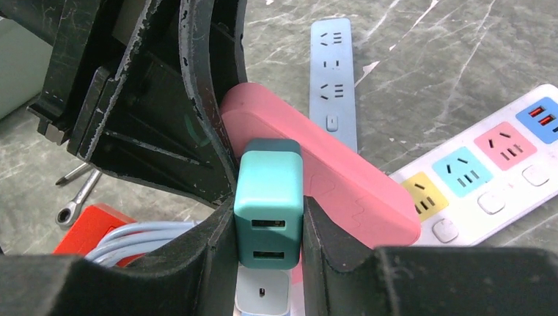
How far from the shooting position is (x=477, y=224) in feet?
0.758

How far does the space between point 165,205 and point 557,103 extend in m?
0.368

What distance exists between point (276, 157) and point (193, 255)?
2.49 inches

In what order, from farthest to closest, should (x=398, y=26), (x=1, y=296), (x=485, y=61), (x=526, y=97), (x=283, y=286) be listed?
1. (x=398, y=26)
2. (x=485, y=61)
3. (x=526, y=97)
4. (x=283, y=286)
5. (x=1, y=296)

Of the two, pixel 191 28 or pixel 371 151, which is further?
pixel 371 151

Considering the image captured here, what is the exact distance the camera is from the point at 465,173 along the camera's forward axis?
0.249 m

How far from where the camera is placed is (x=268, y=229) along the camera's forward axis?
0.390ft

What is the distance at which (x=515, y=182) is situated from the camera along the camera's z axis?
0.238 meters

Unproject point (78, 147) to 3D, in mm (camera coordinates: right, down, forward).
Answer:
(-84, -4, 134)

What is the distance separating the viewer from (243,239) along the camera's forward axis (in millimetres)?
122

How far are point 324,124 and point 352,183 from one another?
14.3 cm

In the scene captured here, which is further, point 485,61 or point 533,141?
point 485,61

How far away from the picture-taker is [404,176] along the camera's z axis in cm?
25.9

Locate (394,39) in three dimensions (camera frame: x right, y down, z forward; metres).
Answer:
(0.132, -0.134, 0.359)

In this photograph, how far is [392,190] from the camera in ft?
0.585

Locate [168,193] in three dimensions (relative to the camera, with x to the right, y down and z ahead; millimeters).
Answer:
(-116, 37, 335)

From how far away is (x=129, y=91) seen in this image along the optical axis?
12.5 centimetres

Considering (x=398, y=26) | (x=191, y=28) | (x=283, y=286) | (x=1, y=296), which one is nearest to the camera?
(x=1, y=296)

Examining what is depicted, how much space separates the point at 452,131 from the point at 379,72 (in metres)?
0.099

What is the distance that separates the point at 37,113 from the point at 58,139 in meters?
0.012

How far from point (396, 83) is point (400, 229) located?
20.5cm

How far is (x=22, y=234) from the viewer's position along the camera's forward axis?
352 millimetres

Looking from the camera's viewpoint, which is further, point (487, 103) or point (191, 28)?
point (487, 103)
